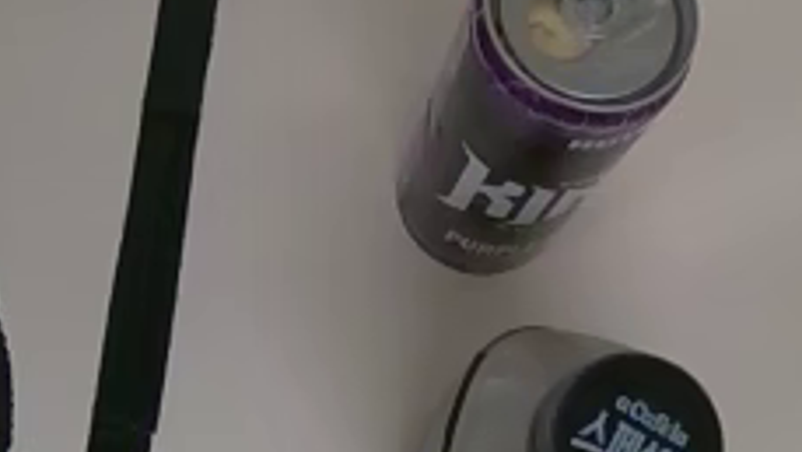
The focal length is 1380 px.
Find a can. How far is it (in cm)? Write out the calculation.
Position in the image: (576, 43)
Edge pixels: (449, 56), (636, 135)
Apparent span = sqrt((636 - 449)^2 + (135 - 56)^2) = 203 px
Physical span: about 5.3 cm
Distance = focal length * physical span / apparent span = 1380 * 5.3 / 203 = 36.0 cm
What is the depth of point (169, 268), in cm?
44.3
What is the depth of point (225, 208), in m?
0.45
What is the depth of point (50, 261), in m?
0.43
